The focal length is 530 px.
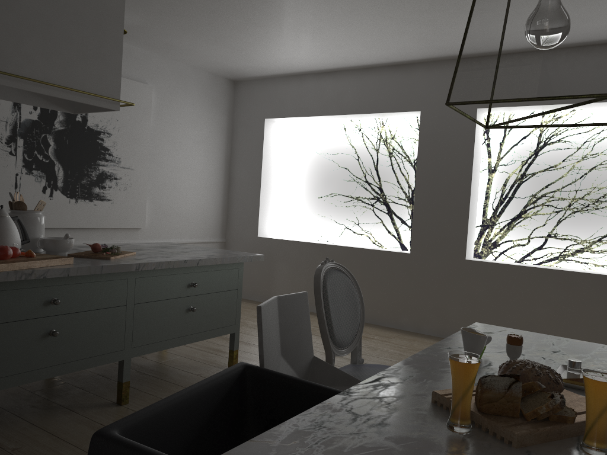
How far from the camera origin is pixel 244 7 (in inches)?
141

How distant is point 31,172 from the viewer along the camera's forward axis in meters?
3.97

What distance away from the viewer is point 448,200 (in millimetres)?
4487

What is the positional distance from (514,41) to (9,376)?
85.4 inches

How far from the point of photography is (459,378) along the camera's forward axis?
1.11 metres

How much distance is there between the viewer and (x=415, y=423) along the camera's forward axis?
1.16 metres

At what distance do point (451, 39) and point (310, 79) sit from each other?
166 cm

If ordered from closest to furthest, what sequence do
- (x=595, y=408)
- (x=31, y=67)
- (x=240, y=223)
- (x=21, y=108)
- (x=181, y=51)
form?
(x=595, y=408)
(x=31, y=67)
(x=21, y=108)
(x=181, y=51)
(x=240, y=223)

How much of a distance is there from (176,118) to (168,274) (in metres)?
2.78

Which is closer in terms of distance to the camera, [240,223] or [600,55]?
[600,55]

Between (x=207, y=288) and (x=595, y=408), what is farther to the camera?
(x=207, y=288)

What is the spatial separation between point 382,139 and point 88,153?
274 centimetres

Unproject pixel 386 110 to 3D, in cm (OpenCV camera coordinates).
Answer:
(76, -107, 480)

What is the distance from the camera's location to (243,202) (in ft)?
18.9

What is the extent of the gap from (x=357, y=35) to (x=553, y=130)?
72.7 inches

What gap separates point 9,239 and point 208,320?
1.14 metres

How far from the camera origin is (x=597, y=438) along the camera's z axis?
1.04 meters

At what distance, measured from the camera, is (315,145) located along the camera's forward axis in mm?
5718

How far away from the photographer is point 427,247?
15.0 ft

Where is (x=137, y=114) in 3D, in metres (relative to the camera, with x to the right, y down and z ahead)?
(-1.49, -1.02, 4.73)

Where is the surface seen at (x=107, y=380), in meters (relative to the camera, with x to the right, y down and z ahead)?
(-1.10, 0.86, 2.95)

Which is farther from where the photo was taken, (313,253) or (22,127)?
(313,253)

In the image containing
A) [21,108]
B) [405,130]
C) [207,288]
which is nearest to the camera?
[207,288]
